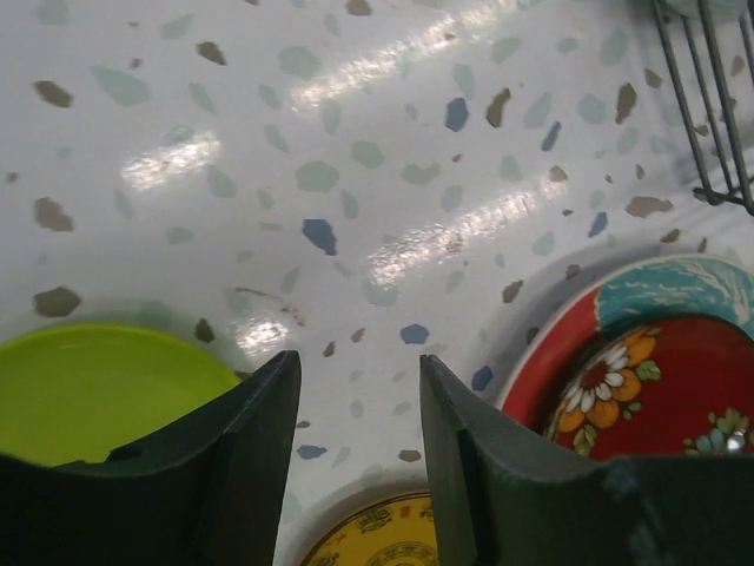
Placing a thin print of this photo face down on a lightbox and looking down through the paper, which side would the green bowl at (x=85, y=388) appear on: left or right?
Right
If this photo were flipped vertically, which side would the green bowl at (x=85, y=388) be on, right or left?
Left
